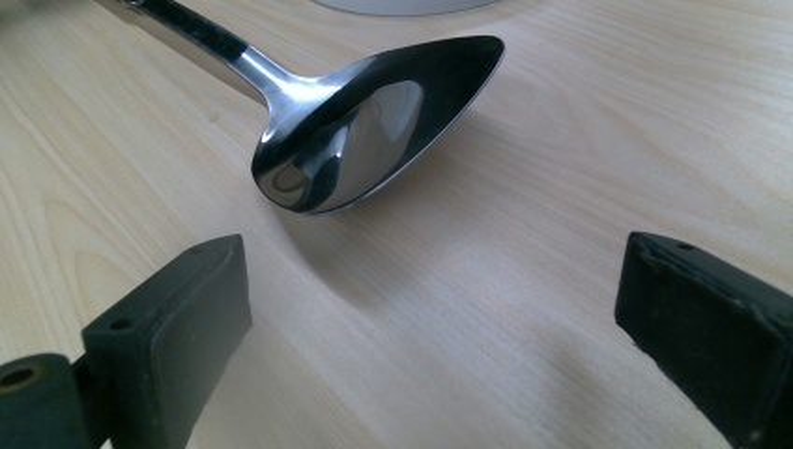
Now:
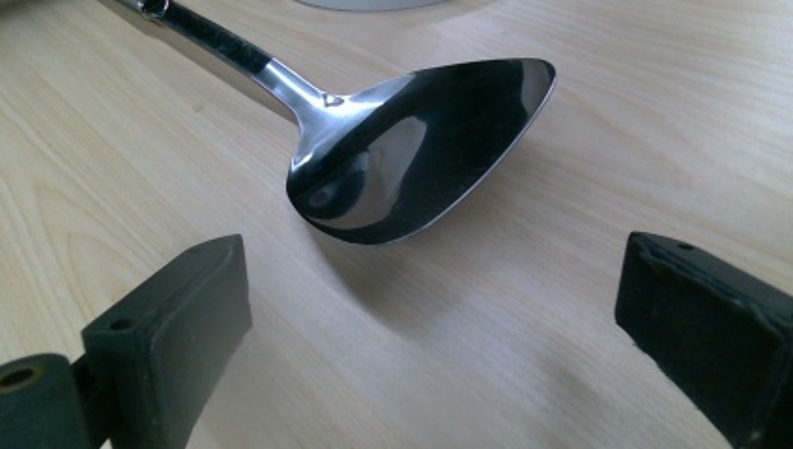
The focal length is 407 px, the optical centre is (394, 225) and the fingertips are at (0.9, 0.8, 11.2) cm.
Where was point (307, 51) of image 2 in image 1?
[314, 51]
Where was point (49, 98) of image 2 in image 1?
[61, 103]
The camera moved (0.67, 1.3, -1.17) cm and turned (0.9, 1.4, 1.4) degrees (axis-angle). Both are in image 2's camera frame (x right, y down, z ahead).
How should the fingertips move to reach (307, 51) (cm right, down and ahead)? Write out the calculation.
In image 1: (314, 51)
Lens distortion: small
Without the rotation = (314, 51) rotated by (-0.9, -1.4, -1.4) degrees = (300, 60)
Disparity in y = 60 - 51 = 9 px, too small to triangulate
Depth ≈ 21.7 cm
Right of the camera = (x - centre x) * depth / focal length = (307 - 394) * 21.7 / 407 = -4.6 cm
Down from the camera = (y - centre y) * depth / focal length = (51 - 225) * 21.7 / 407 = -9.3 cm
From the fingertips = (right, down, depth) - fingertips = (-4.6, -9.3, 21.7) - (0.9, 0.8, 11.2) = (-5.5, -10.1, 10.5) cm
Between the fingers? no
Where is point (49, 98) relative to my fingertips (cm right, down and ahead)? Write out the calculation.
In image 1: (61, 103)
Lens distortion: small
Without the rotation = (61, 103) rotated by (-0.9, -1.4, -1.4) degrees = (43, 116)
Disparity in y = 116 - 98 = 18 px
Pixels from centre = 116 - 225 = -109 px
Depth = (focal length * move down - pixels from centre * move ahead) / disparity = (407 * 1.3 - (-109) * (-1.17)) / 18 = (529.1 - 127.53) / 18 = 401.57 / 18 = 22.3 cm
Right of the camera ≈ -19.1 cm
Down from the camera ≈ -7.1 cm
From the fingertips = (right, down, depth) - fingertips = (-19.1, -7.1, 22.3) - (0.9, 0.8, 11.2) = (-20.0, -7.9, 11.1) cm
Between the fingers? no
